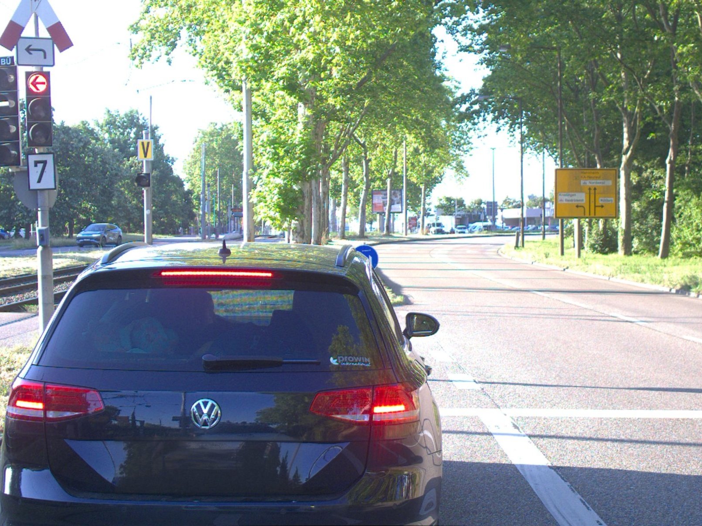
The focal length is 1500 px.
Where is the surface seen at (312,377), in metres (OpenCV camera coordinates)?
(-0.14, 0.41, 5.45)

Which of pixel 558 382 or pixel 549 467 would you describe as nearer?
pixel 549 467

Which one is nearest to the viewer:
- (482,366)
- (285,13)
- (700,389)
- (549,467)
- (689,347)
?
(549,467)

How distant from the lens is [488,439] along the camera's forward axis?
1098 centimetres

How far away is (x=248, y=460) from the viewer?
17.9 feet

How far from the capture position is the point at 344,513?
5491mm

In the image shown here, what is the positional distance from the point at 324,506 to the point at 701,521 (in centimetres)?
337

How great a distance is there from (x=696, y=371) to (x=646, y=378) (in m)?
1.19

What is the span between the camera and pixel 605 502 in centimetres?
859

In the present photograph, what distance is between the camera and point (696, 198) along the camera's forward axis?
76.4m

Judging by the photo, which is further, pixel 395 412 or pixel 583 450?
pixel 583 450

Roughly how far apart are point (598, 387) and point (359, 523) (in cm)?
954

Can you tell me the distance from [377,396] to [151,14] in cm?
5741

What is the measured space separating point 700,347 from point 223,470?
51.4 feet

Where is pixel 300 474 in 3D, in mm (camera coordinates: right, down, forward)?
(-184, 761, 5440)

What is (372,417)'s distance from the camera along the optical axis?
18.0ft

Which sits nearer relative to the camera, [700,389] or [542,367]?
[700,389]

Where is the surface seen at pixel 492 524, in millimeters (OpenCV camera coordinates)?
(743, 1361, 7892)

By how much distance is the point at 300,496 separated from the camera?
5.42 metres

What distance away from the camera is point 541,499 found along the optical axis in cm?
874

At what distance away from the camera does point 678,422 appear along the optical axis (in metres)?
12.1

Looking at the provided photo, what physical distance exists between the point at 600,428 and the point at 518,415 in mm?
937

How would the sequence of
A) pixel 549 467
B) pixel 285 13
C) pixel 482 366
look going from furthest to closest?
pixel 285 13 → pixel 482 366 → pixel 549 467
